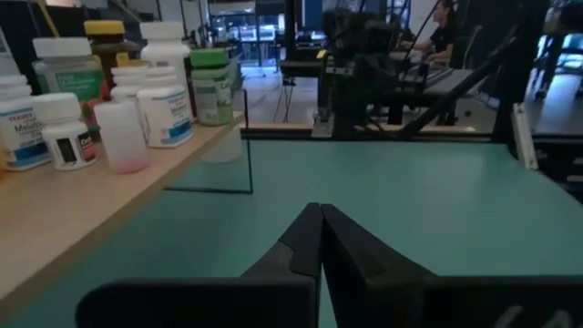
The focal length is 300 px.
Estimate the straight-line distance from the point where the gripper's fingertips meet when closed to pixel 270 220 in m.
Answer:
0.336

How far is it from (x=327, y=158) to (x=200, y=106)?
1.084ft

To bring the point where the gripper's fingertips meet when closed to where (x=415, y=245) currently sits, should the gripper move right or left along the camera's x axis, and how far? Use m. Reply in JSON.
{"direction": "right", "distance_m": 0.145}

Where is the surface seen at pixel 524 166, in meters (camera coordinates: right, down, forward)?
(0.452, -0.001, 0.574)

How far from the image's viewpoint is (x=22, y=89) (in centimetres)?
26.9

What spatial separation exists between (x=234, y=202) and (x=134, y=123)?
9.94 inches

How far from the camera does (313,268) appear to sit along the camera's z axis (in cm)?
6.2

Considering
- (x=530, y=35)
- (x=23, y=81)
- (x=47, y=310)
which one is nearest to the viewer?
(x=23, y=81)

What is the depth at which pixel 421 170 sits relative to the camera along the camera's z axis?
571 mm

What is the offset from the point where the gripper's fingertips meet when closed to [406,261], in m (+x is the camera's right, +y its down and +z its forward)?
(0.014, 0.002, -0.046)

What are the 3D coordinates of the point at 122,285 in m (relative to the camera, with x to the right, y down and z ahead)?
(-0.021, 0.014, 0.035)

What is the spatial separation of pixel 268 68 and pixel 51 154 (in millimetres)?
4783

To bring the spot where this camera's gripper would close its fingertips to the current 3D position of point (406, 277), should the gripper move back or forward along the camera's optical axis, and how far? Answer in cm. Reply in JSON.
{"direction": "back", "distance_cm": 5.3}

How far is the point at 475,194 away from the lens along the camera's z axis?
48.3 centimetres

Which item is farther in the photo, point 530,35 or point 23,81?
point 530,35

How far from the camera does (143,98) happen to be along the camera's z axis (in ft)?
0.986

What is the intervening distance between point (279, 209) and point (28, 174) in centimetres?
30.3

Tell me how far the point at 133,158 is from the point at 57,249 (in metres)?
0.108

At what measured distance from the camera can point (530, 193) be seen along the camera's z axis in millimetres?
480

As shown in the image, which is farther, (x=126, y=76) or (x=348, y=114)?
(x=348, y=114)

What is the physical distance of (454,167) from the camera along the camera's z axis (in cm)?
57.9

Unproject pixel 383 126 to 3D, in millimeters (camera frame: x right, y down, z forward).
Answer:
(240, -109, 795)

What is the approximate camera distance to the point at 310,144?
0.721 metres

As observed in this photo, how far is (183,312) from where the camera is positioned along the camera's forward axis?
1.42 inches

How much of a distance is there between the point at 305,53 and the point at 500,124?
0.801m

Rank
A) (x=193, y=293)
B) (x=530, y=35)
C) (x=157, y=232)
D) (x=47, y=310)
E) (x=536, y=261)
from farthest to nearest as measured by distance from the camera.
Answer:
(x=530, y=35)
(x=157, y=232)
(x=536, y=261)
(x=47, y=310)
(x=193, y=293)

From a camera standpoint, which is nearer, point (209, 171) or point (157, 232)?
point (157, 232)
